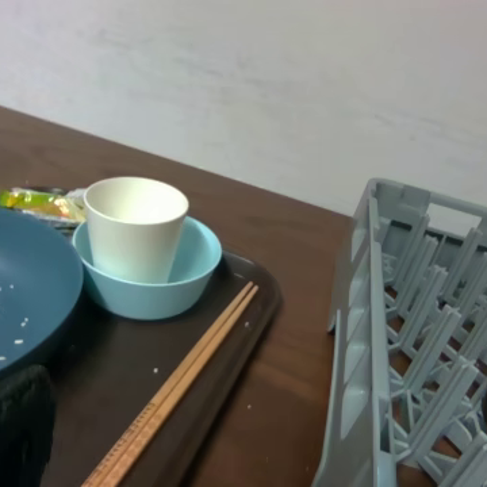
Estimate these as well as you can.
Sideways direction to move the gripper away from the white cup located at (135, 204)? right
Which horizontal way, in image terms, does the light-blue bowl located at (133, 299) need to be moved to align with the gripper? right
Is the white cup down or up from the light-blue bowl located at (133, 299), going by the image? up
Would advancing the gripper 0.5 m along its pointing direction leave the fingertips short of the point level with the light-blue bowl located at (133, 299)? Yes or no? No
